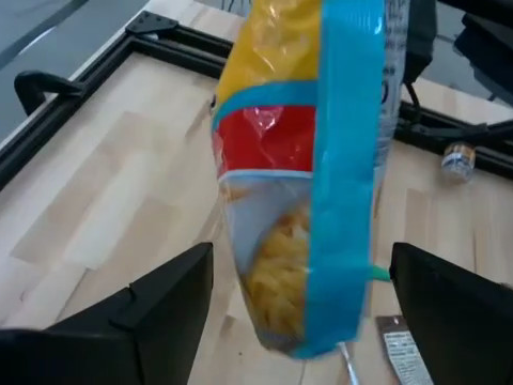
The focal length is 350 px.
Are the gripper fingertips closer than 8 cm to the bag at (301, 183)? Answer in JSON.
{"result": true}
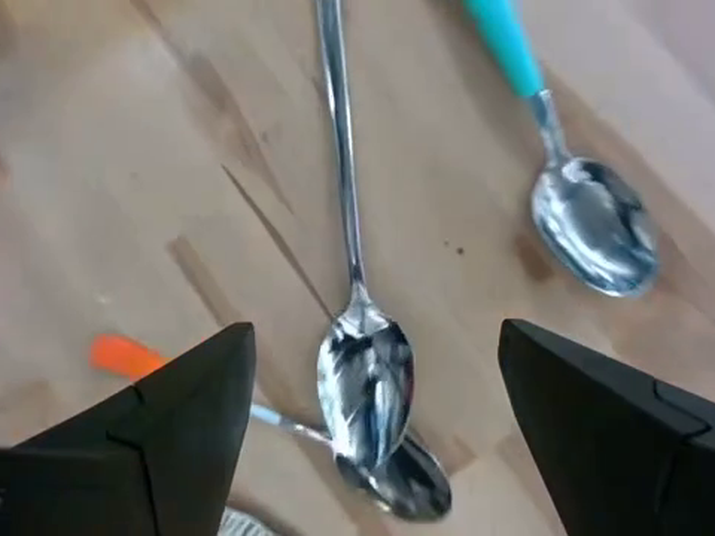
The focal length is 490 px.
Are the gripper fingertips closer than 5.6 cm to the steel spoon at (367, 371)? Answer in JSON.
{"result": false}
